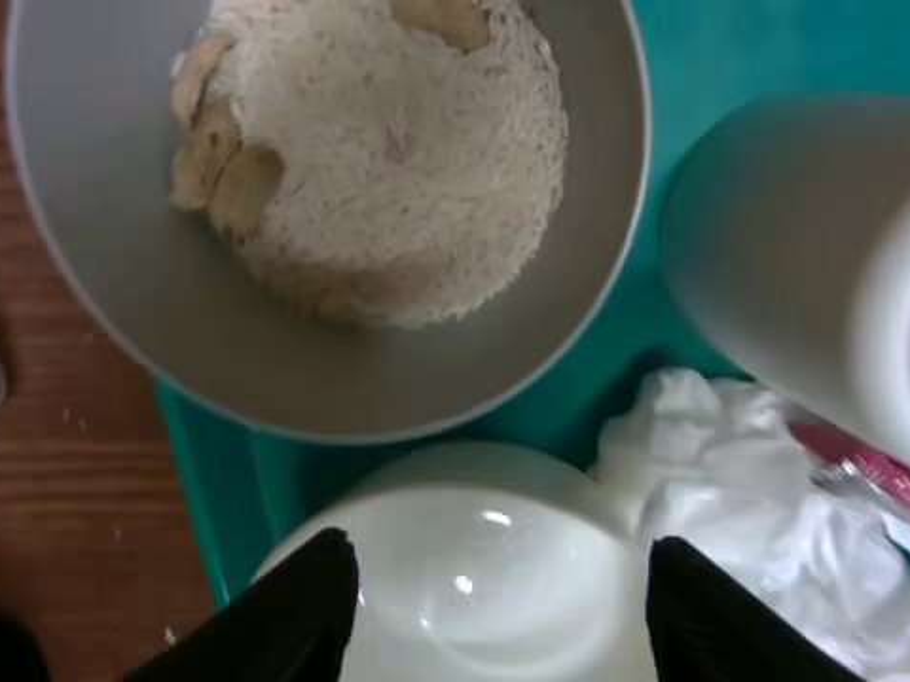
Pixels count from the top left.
Operator: in my own camera frame should I move up or down so I'm pointing straight at the rice bowl at pixel (86, 247)
Robot: Up
Operator: How far ahead of your fingertips is the rice bowl at pixel (86, 247), counting only the way the gripper faces? (in millimetres)
Robot: Roughly 48 mm
Operator: How big is the sideways gap from the hand to the rice bowl at pixel (86, 247), and which way? (in millimetres)
Robot: 84 mm to the left
